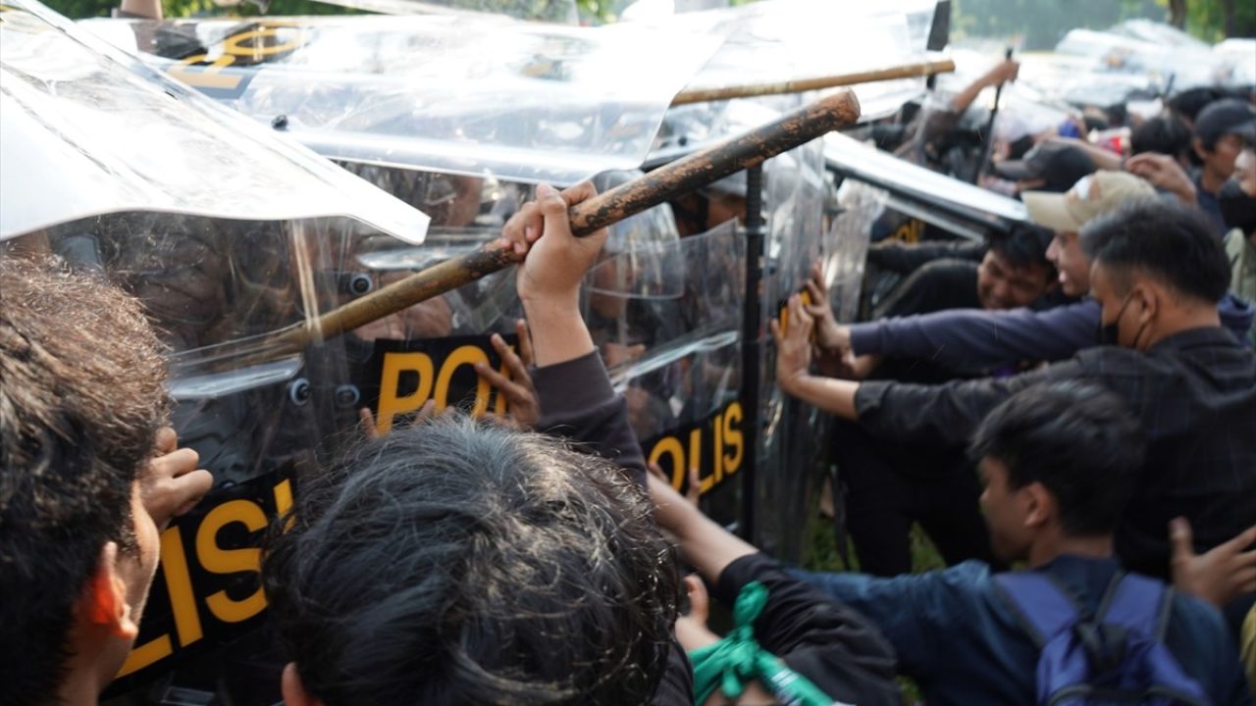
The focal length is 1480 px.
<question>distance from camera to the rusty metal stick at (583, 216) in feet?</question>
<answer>4.6 feet</answer>
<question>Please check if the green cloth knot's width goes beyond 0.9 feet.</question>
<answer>nope</answer>
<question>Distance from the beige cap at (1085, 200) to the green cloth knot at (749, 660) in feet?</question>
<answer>4.7 feet</answer>
